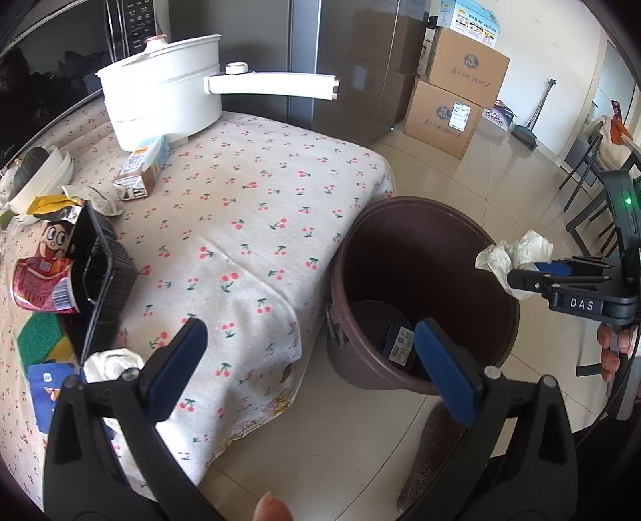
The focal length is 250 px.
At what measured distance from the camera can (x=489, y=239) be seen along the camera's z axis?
0.29 metres

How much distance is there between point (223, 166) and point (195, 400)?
27.4cm

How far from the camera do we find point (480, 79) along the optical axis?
2.177ft

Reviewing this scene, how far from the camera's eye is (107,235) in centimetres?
14.5

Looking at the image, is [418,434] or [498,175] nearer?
[418,434]

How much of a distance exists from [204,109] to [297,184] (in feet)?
0.77

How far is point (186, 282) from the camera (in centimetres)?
19.0

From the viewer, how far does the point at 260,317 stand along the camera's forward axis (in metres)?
0.18

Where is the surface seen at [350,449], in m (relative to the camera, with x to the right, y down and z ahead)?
(0.077, 0.376, 0.353)

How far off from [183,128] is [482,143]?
165.6cm

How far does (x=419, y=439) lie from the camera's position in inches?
14.13

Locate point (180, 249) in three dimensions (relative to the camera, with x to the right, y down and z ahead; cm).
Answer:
(-12.3, -0.3, 21.3)

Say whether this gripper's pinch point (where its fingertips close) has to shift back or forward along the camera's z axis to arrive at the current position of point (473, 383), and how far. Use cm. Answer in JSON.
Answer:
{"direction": "back", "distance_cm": 7.2}

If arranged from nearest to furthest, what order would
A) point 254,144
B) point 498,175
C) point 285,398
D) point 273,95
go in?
point 285,398
point 254,144
point 273,95
point 498,175

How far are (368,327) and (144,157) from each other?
1.662 feet

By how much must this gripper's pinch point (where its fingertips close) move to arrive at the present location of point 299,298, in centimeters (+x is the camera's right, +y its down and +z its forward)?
(-0.8, 0.3, 6.9)

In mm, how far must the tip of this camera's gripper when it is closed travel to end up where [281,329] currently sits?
68

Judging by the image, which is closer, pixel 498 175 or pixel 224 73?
pixel 224 73

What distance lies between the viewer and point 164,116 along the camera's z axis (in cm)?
28.7

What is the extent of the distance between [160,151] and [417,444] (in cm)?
69.4

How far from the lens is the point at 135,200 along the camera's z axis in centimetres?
25.6

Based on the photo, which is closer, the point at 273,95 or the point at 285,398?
the point at 285,398

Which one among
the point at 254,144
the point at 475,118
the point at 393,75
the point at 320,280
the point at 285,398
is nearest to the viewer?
the point at 320,280

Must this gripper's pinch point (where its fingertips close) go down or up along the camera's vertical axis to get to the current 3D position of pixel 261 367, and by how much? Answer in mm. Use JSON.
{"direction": "down", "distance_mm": 62}

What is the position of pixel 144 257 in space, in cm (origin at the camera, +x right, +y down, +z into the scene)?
(-16.5, 0.5, 20.5)

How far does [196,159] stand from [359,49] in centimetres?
47.5

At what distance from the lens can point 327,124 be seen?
1.755 feet
